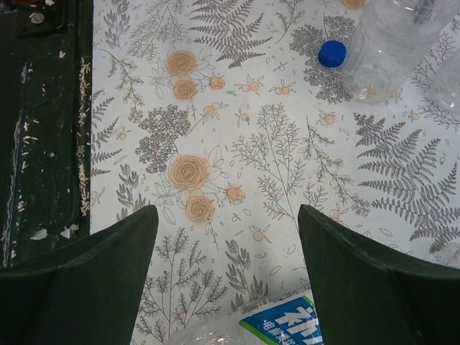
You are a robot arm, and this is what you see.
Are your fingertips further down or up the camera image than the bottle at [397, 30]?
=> In the camera image, the fingertips appear further down.
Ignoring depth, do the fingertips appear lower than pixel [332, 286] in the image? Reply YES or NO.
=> NO.
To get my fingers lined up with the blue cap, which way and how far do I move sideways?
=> 0.119 meters right.
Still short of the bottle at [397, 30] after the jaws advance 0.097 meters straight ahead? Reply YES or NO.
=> YES
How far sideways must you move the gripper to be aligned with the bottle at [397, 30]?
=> 0.136 meters right, approximately.
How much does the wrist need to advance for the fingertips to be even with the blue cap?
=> 0.237 meters along the approach axis.
